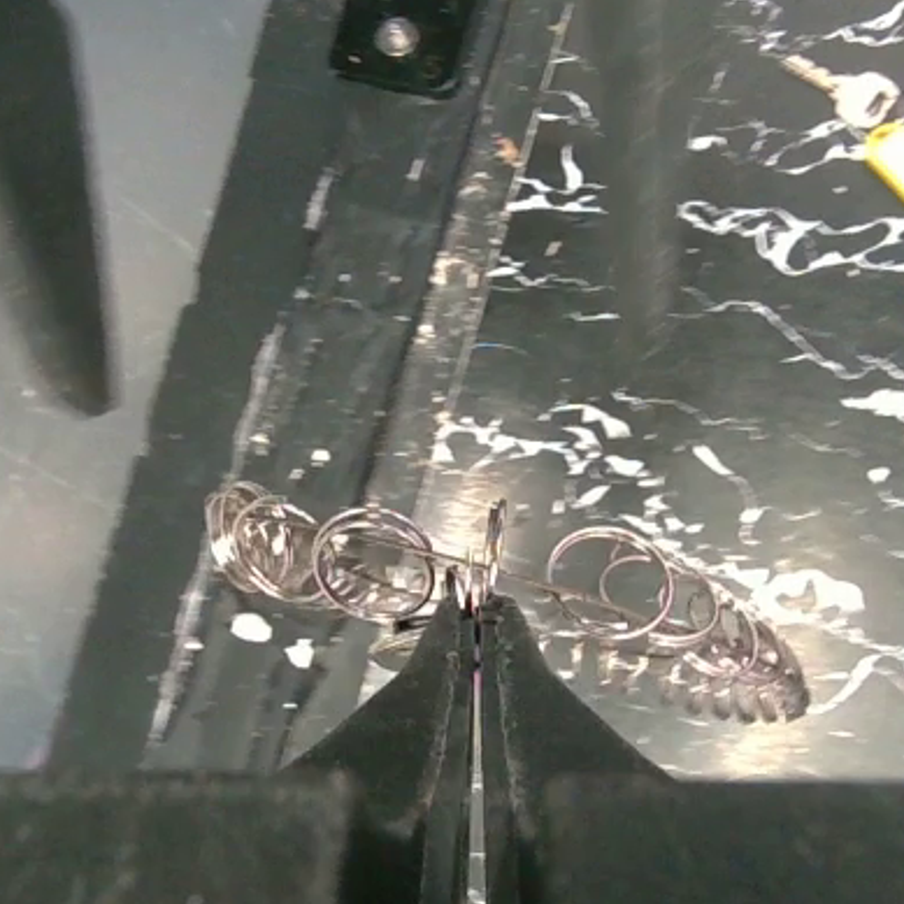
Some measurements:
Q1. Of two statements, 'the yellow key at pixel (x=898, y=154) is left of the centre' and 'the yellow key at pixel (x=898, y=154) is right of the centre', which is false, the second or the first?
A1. the first

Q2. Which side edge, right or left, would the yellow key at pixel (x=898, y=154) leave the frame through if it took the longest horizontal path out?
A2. left

